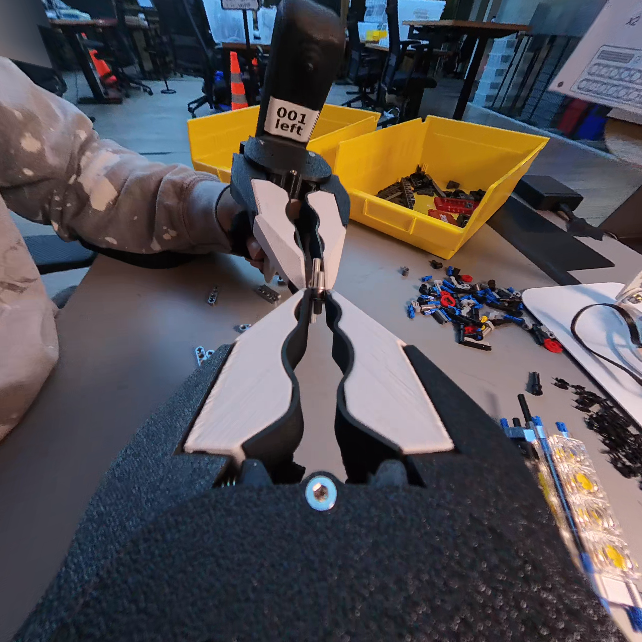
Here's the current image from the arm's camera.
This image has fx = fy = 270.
(1) How far into the scene is the point at 558,231, counting from the camera?
A. 44 cm B. 64 cm
Solution: A
(2) Is the point at 179,118 less than 200 cm from the camera?
A. Yes B. No
Solution: B
(3) How far is the point at 504,242 from me, looking through this camera?
A. 76 cm B. 141 cm C. 41 cm
Solution: C
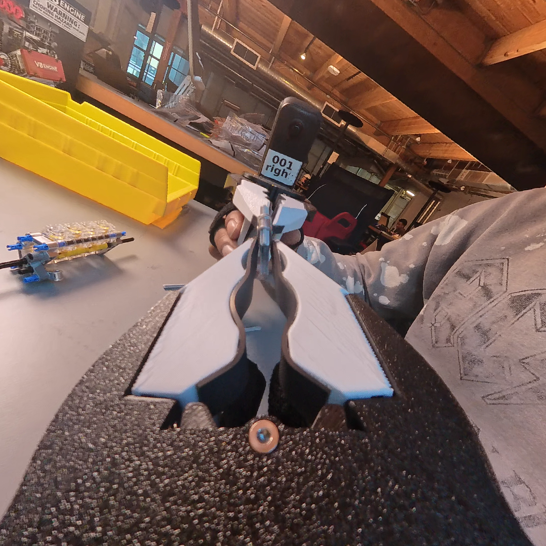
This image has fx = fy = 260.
(4) How far into the scene is the point at 29,365, counting from the camera?
A. 17 cm B. 5 cm C. 11 cm D. 8 cm
Solution: A
(5) Is the point at 360,7 less than 710 cm from the camera?
A. No B. Yes
Solution: B
(6) How far is the point at 127,111 from me, looking through this camera?
A. 112 cm B. 58 cm
Solution: B
